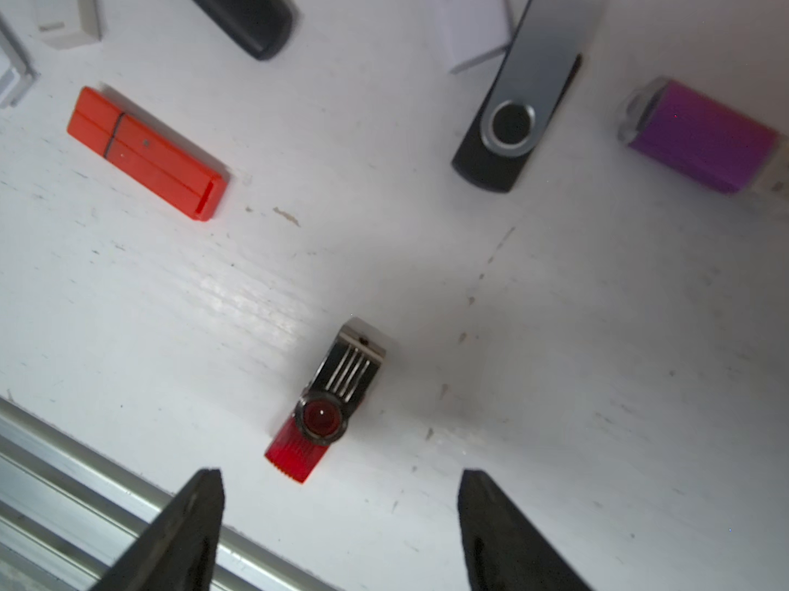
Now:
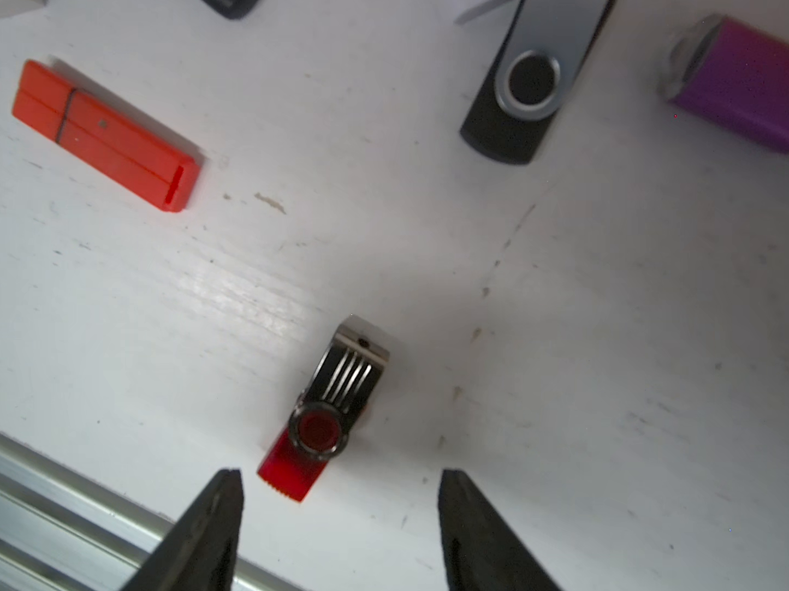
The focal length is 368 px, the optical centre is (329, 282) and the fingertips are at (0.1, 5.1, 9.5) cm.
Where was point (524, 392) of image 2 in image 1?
[504, 390]
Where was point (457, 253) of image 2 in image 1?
[447, 266]
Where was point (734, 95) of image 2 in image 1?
[678, 143]
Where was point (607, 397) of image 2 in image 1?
[576, 397]
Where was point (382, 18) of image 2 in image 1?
[389, 65]
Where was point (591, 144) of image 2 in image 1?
[562, 177]
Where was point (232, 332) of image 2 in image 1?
[247, 329]
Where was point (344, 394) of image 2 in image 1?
[345, 386]
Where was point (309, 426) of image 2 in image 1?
[313, 414]
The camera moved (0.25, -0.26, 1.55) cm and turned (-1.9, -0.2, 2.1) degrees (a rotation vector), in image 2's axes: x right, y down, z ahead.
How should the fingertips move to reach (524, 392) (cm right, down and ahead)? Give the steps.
Match in image 1: (504, 390)
Lens distortion: small
With the camera's turn undone = (504, 390) rotated by (1.9, 0.2, -2.1) degrees = (508, 371)
Disparity in y = 371 - 392 = -21 px
Pixels from centre = 371 - 282 = 89 px
Depth = (focal length × move down - pixels from centre × move ahead) / disparity = (368 × (-0.26) - 89 × 1.55) / (-21) = (-95.68 - 137.95) / (-21) = -233.63 / (-21) = 11.1 cm
Right of the camera ≈ 5.9 cm
Down from the camera ≈ 3.1 cm
From the fingertips = (right, down, depth) - fingertips = (5.9, 3.1, 11.1) - (0.1, 5.1, 9.5) = (5.8, -2.0, 1.6) cm
Is that point where the fingertips would close? no
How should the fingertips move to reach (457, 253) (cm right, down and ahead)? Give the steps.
Match in image 1: (447, 266)
Lens distortion: small
With the camera's turn undone = (447, 266) rotated by (1.9, 0.2, -2.1) degrees = (448, 249)
Disparity in x = 448 - 457 = -9 px, too small to triangulate
Depth by eye ≈ 10.3 cm
Right of the camera = (x - centre x) × depth / focal length = (457 - 329) × 10.3 / 368 = 3.6 cm
Down from the camera = (y - centre y) × depth / focal length = (253 - 282) × 10.3 / 368 = -0.8 cm
From the fingertips = (right, down, depth) - fingertips = (3.6, -0.8, 10.3) - (0.1, 5.1, 9.5) = (3.5, -5.9, 0.8) cm
Is that point where the fingertips would close? no
